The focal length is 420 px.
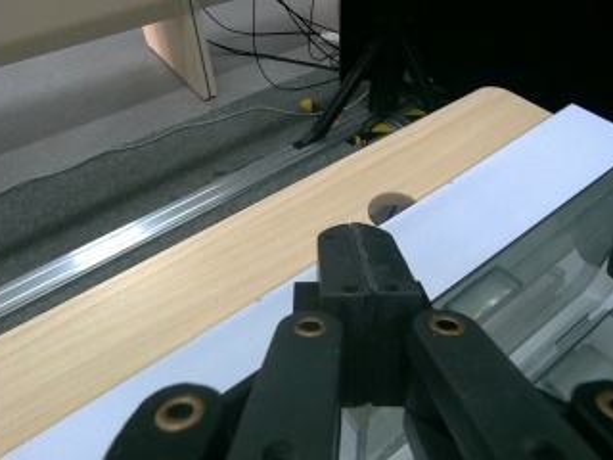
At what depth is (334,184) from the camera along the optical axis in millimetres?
395

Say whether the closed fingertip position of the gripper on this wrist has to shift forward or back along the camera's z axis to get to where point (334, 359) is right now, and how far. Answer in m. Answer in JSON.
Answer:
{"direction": "back", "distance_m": 0.049}

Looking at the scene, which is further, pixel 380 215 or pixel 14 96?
pixel 14 96

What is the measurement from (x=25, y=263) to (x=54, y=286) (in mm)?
129

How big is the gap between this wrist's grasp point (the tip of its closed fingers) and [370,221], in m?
0.257

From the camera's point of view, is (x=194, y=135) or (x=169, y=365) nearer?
(x=169, y=365)

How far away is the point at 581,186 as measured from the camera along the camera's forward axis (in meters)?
0.361

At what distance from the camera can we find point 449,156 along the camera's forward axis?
0.418m

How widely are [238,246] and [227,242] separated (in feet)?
0.035

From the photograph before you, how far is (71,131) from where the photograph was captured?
144.1cm

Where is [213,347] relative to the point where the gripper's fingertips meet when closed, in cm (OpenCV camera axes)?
(-7.3, 6.9, 15.8)

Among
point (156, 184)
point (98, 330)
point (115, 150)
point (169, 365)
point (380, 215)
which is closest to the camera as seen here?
point (169, 365)

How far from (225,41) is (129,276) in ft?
5.684

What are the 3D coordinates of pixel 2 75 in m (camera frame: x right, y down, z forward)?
(-1.200, -0.610, 1.666)

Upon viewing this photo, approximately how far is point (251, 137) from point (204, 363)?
1.225 meters

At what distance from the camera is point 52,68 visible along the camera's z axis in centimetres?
170.1

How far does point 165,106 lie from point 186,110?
85 millimetres

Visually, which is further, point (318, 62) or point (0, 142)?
point (318, 62)

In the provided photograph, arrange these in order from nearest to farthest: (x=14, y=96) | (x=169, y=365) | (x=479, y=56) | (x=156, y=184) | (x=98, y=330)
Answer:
(x=169, y=365)
(x=98, y=330)
(x=479, y=56)
(x=156, y=184)
(x=14, y=96)

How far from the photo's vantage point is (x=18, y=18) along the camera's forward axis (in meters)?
1.085

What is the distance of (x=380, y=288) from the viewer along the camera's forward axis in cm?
8.2

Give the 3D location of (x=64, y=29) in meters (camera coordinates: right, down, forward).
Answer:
(-0.670, -0.554, 1.161)

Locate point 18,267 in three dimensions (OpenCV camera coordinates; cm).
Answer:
(-74.9, 9.7, 109.4)

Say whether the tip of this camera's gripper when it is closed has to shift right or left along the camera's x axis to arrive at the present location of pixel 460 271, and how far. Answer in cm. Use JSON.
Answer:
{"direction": "right", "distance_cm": 10.2}

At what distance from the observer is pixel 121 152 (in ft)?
4.500

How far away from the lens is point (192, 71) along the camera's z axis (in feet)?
4.985

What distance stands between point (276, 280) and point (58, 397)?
16.4cm
